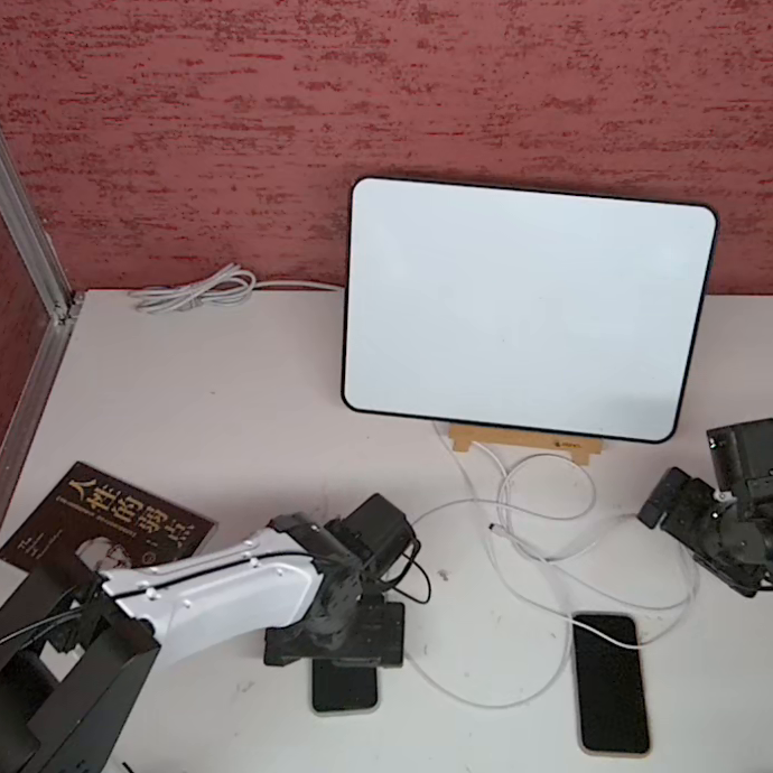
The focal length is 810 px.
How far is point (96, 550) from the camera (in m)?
0.95
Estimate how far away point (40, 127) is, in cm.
104.7
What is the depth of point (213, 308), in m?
1.21
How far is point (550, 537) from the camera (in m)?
0.97
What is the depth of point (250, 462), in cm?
103.7
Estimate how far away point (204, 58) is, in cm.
96.9
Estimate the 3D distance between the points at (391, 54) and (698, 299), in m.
0.46
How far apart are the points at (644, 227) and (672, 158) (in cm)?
22.6
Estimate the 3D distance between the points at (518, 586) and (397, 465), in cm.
21.2
